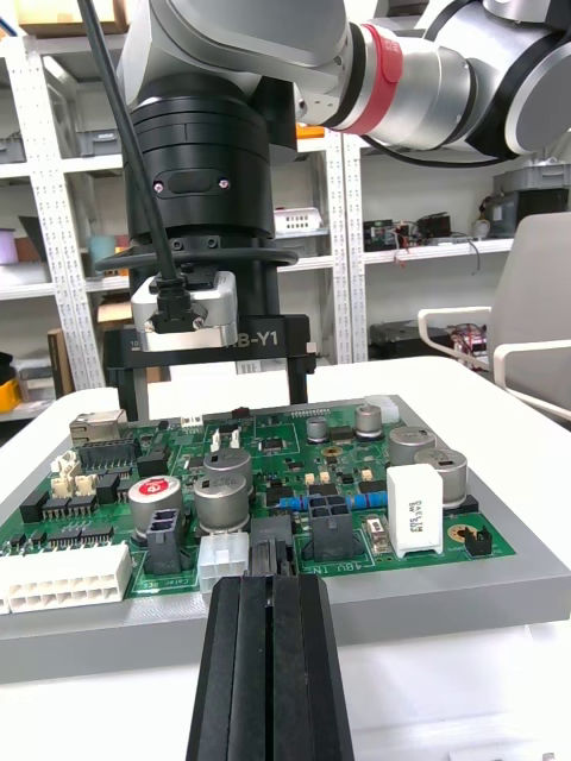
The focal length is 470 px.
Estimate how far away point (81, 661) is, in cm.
13.1
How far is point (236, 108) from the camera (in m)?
0.280
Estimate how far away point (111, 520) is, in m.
0.184
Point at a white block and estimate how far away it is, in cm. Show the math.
Location: (415, 501)
Endpoints: (414, 465), (417, 551)
Apparent span = √((417 − 414)² + (551 − 465)²) = 86 px
Real span ≈ 2.7 cm
Distance = focal length × real span / apparent span = 470 × 2.7 / 86 = 14.8 cm
